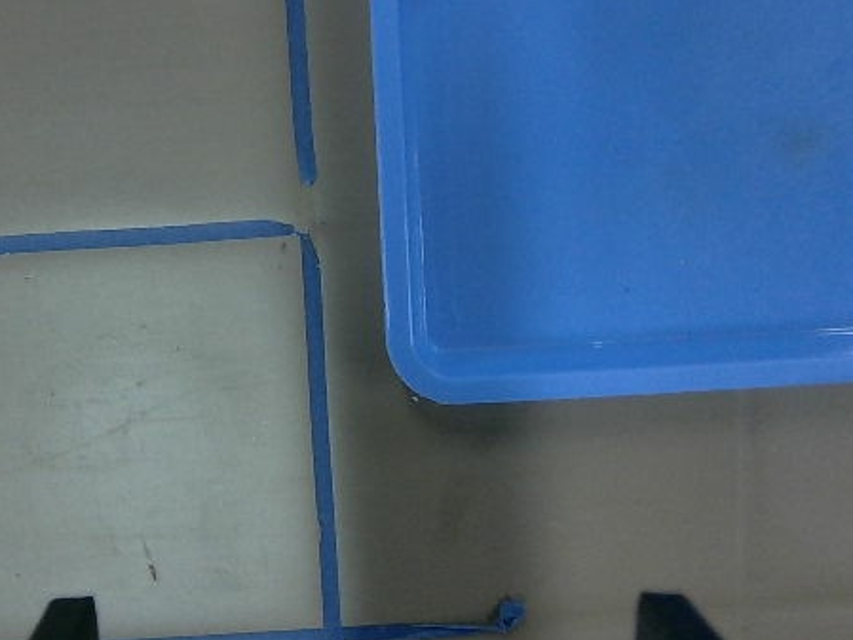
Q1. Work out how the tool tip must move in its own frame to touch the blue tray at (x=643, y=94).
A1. 17.4 centimetres right, 12.9 centimetres up, 33.6 centimetres forward

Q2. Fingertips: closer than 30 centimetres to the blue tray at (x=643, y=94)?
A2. No

